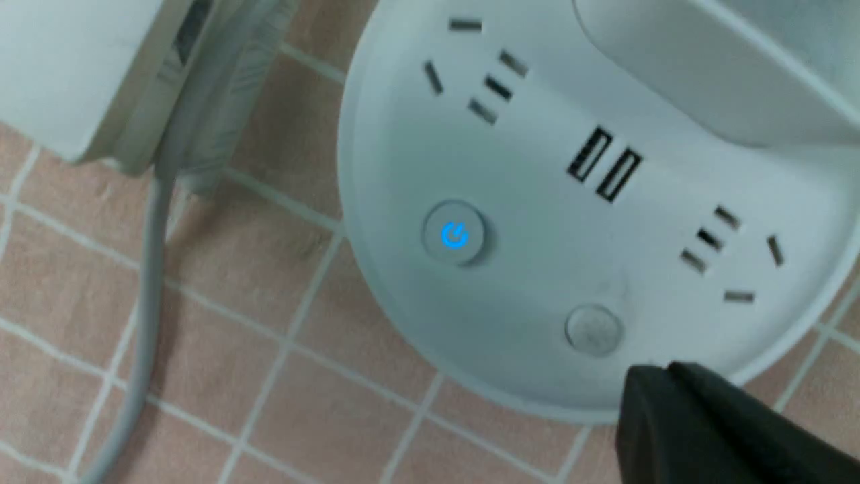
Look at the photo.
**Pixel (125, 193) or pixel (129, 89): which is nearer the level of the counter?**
pixel (125, 193)

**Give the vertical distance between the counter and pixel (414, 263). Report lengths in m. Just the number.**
0.030

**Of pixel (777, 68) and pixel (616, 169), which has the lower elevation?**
pixel (616, 169)

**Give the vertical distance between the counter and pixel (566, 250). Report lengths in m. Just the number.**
0.030

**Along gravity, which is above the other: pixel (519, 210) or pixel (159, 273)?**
pixel (519, 210)

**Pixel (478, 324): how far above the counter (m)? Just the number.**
0.030

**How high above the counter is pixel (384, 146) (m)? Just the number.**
0.029

